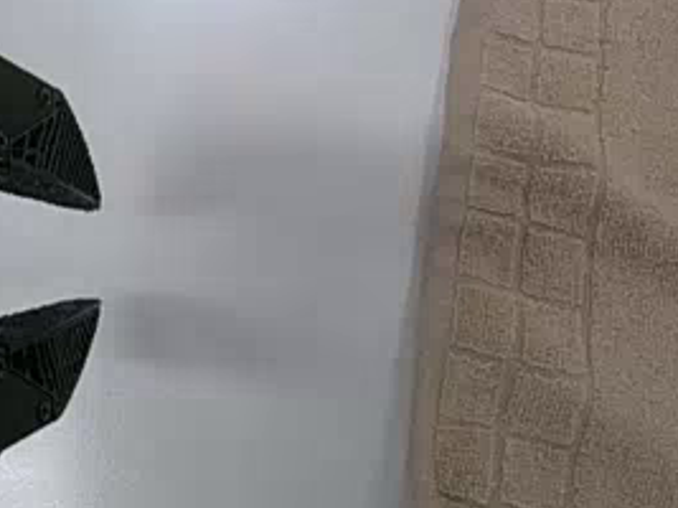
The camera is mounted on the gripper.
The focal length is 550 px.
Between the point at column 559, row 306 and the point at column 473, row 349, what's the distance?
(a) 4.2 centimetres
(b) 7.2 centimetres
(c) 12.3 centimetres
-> a
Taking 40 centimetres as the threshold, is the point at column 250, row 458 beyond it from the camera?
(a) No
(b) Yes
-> a
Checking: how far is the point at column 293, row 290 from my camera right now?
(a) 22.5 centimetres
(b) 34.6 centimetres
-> a
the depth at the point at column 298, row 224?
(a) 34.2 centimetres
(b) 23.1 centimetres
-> b
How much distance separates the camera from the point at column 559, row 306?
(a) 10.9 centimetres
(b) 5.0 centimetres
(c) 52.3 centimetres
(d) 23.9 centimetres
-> d
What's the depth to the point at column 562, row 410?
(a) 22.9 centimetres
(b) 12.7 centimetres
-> a
